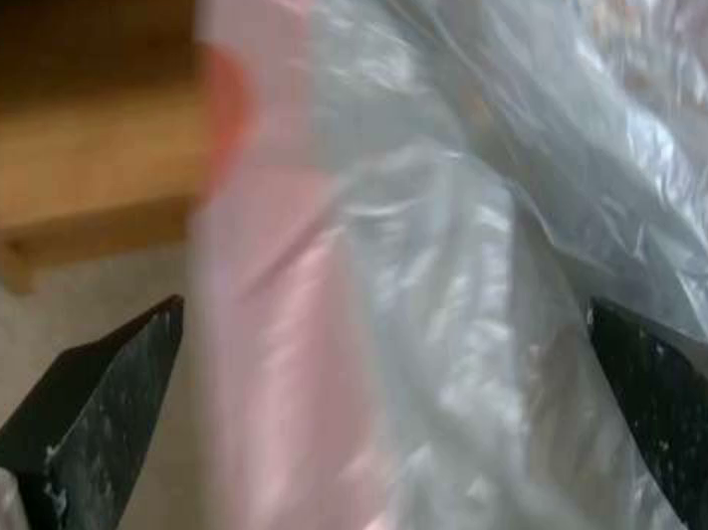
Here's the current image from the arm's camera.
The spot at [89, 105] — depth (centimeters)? 37.7 cm.
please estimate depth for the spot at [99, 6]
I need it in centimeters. 41.8 cm.
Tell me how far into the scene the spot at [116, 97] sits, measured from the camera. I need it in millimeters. 385 mm.
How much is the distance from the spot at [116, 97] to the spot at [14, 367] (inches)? 6.9 in.
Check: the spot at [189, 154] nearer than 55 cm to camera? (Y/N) Y.
